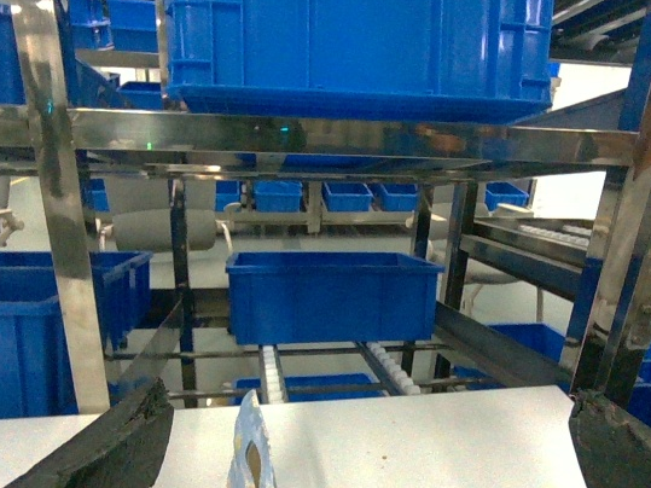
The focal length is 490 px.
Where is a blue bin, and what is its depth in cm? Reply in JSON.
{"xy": [290, 296], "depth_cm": 98.3}
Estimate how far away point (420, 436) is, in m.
0.585
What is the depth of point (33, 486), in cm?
6.7
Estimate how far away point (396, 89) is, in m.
0.522
